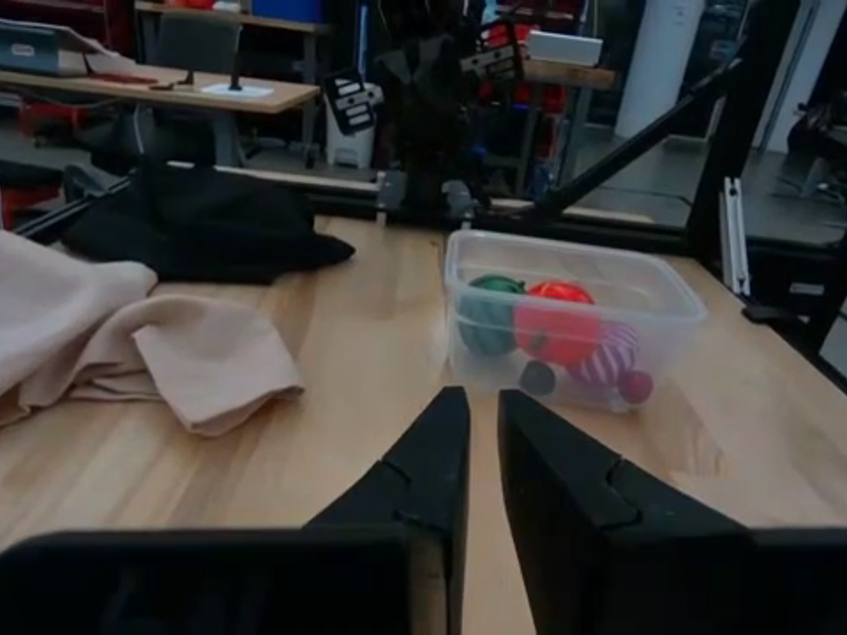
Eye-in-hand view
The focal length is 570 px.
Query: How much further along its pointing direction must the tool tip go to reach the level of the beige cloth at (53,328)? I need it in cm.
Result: Approximately 22.2 cm.
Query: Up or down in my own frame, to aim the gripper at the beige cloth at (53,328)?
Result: Down.
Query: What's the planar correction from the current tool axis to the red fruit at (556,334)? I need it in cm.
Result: Right 7.0 cm, down 8.0 cm.
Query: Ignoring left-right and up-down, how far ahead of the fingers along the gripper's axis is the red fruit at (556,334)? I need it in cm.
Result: Approximately 25.3 cm.
